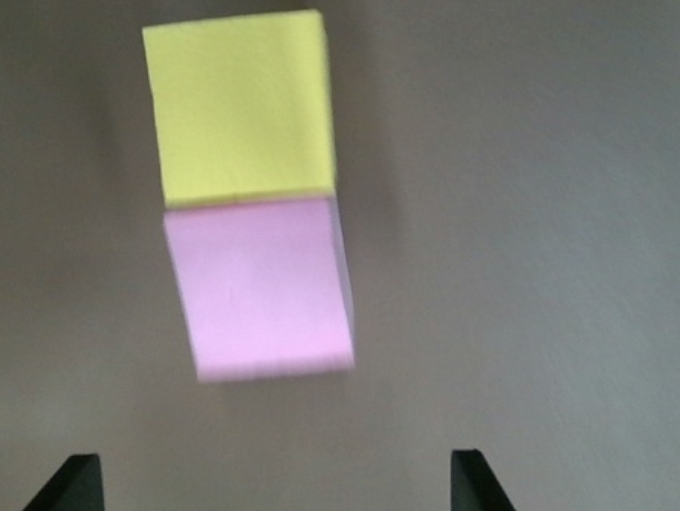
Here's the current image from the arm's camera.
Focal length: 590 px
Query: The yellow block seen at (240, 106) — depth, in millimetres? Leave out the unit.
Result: 206
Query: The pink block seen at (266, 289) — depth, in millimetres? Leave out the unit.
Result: 216
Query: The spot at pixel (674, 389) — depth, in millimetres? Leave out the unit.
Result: 271
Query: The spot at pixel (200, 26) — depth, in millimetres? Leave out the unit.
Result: 202
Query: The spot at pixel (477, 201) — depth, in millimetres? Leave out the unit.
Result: 262
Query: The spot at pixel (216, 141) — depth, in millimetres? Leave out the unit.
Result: 209
